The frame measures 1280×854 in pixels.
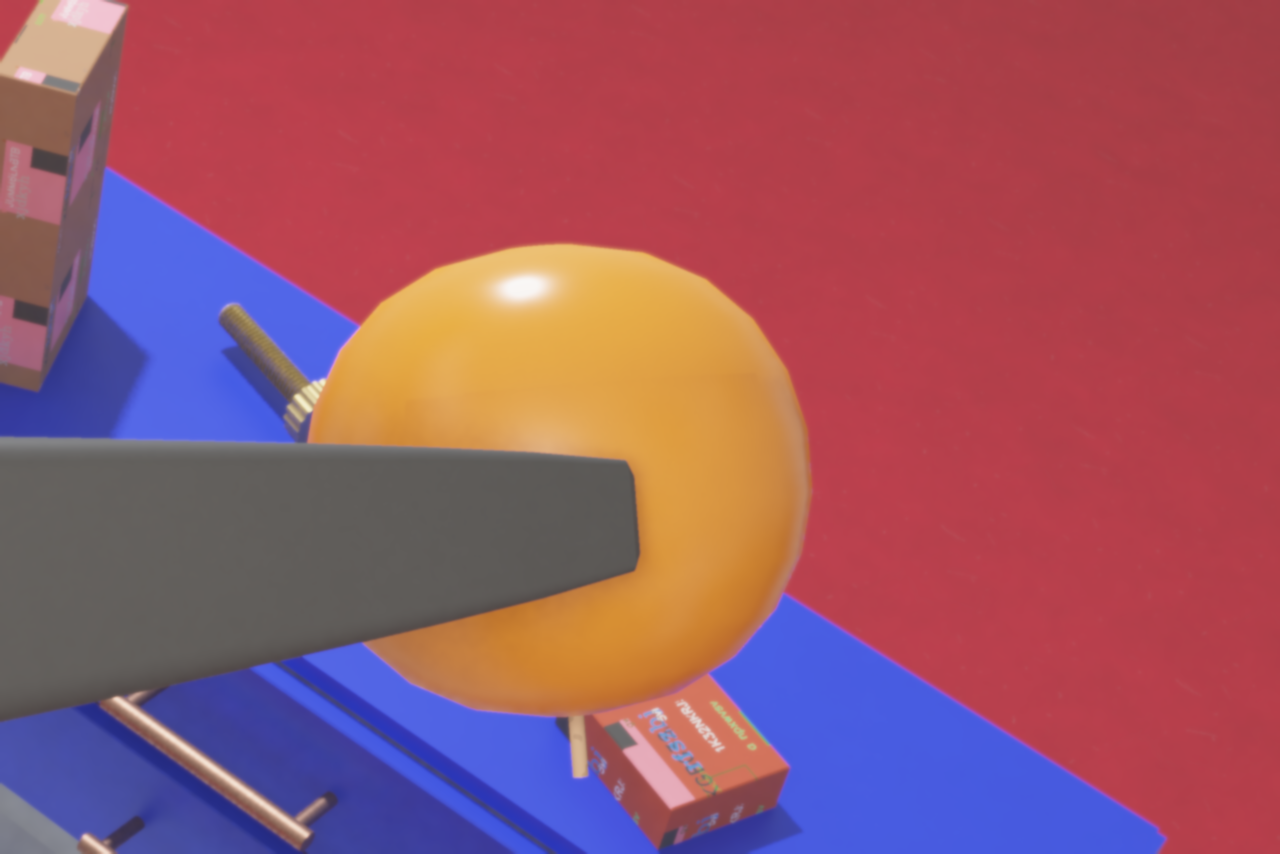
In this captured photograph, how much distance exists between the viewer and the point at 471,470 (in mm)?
351

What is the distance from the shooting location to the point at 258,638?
1.086ft

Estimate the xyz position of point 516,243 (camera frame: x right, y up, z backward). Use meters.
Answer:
(-0.119, 0.177, -2.521)

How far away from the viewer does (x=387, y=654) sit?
39.9 centimetres

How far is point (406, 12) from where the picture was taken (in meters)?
2.822

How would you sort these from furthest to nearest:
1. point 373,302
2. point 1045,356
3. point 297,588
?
point 1045,356 > point 373,302 > point 297,588

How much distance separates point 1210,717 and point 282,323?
106.8 centimetres

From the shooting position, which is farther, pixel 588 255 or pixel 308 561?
pixel 588 255

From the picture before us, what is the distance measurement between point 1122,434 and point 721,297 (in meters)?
2.157

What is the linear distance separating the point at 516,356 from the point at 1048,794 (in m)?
0.958

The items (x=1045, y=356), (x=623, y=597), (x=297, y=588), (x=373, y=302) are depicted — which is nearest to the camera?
(x=297, y=588)

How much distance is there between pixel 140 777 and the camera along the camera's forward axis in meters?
1.333

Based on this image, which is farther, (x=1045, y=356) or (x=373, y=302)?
(x=1045, y=356)

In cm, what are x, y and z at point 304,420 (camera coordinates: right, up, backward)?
(-17.2, 0.3, -134.0)

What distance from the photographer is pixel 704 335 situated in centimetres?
39.0

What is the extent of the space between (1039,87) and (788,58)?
1.023 ft

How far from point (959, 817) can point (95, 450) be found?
987mm

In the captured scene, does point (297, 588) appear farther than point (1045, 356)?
No

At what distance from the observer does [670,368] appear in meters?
0.383

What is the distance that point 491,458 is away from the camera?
1.161 feet

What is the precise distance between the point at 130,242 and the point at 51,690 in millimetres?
1182

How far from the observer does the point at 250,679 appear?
49.26 inches

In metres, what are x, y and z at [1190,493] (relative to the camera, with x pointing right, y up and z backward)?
(0.519, -0.063, -2.464)
